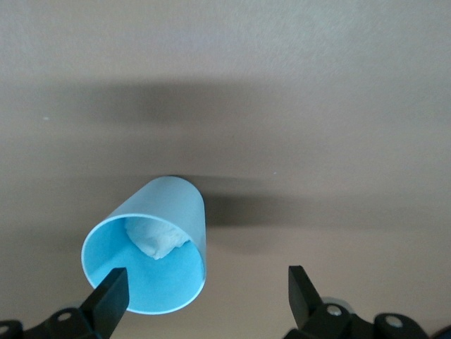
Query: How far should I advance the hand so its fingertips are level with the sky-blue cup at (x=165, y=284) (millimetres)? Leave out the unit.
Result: 29
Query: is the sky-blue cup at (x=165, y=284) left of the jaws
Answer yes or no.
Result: yes
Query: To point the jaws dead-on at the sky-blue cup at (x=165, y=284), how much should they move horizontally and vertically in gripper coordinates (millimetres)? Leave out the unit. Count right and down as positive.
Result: [-33, 25]
